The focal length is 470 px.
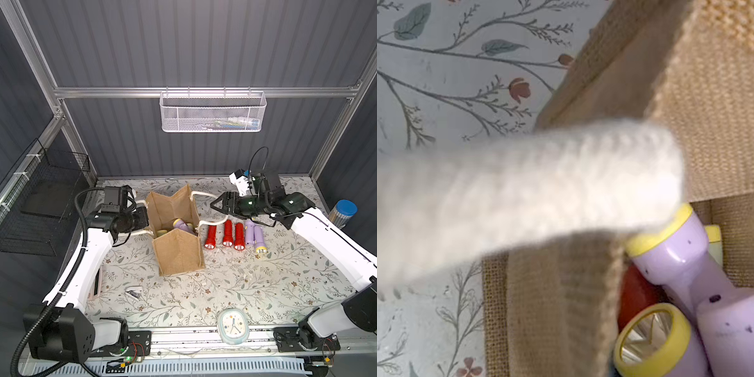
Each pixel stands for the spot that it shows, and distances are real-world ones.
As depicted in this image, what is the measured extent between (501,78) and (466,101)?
3.0cm

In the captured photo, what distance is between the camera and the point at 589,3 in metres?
0.35

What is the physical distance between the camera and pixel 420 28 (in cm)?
30.6

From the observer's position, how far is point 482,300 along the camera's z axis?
0.29 metres

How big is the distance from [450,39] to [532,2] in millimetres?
66

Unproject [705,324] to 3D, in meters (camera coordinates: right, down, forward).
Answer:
(0.069, 0.063, 0.224)

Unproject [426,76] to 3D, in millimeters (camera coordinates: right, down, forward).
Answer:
(-88, -66, 302)

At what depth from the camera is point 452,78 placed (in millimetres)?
308

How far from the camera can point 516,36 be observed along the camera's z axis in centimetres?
32.8

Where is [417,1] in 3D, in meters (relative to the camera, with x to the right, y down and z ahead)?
(-0.095, -0.112, 0.308)

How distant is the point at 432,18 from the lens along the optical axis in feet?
1.02

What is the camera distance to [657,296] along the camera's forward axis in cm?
24.5

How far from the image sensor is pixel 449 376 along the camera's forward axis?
27.5cm

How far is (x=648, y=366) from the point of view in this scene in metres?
0.22
